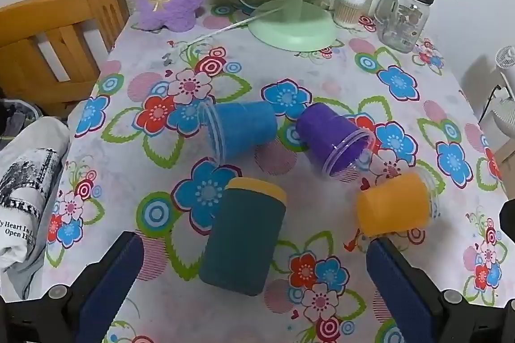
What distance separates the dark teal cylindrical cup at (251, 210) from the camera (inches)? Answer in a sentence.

The z-distance from the camera to the dark teal cylindrical cup at (251, 210) is 10.1 in.

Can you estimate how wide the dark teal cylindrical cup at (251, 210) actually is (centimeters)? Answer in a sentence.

A grasp on the dark teal cylindrical cup at (251, 210) requires a jaw opening of about 6.3 cm.

